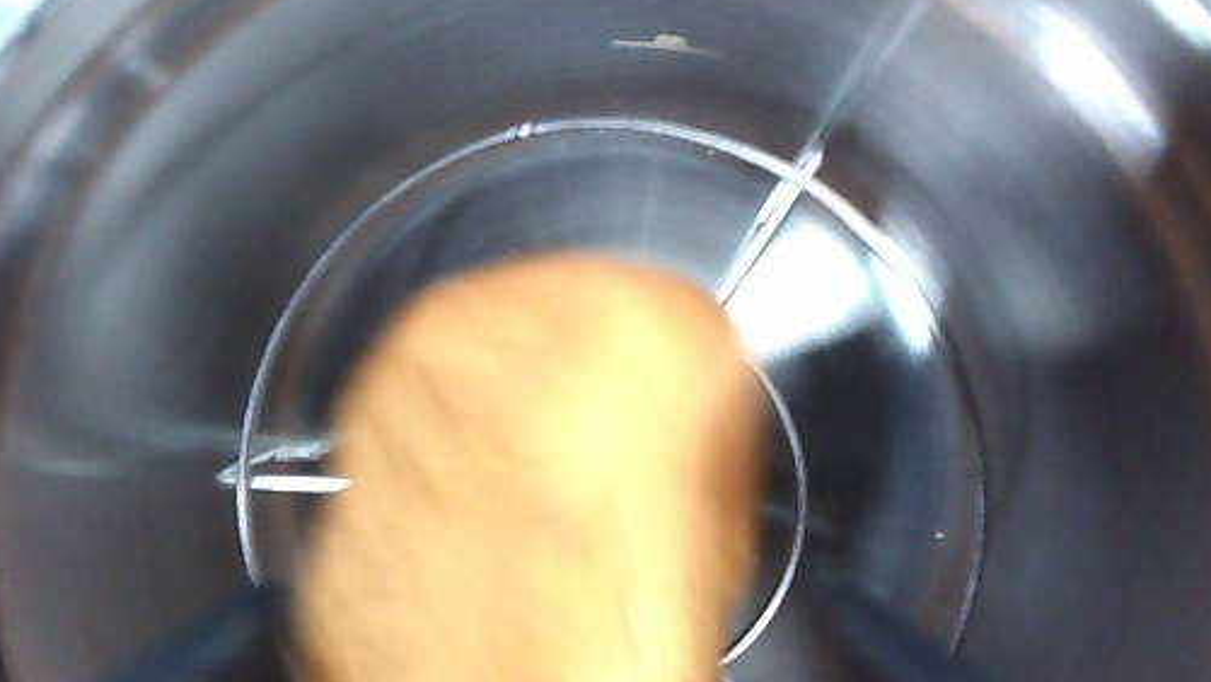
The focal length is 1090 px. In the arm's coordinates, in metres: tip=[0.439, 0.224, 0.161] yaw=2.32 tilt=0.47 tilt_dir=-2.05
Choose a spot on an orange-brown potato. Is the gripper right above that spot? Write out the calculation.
Orange-brown potato: at (523, 576)
Going straight down, the gripper lands at: (550, 613)
Gap right in the image ~ 0.000 m
Gap up in the image ~ 0.006 m
Image right, in the arm's axes = (cos(yaw), sin(yaw)) = (cos(2.32), sin(2.32)) = (-0.681, 0.732)
Image up, in the arm's axes = (-sin(yaw), cos(yaw)) = (-0.732, -0.681)
Move = gap right * image right + gap up * image up = 0.000 * (-0.681, 0.732) + 0.006 * (-0.732, -0.681) = (-0.004, -0.004) m
New position = tip + move = (0.439, 0.224) + (-0.004, -0.004) = (0.435, 0.220) m
Distance to move = sqrt((-0.004)**2 + (-0.004)**2) = 0.006 m
Lined up (within 0.02 m)? 0.006 < 0.02, so yes
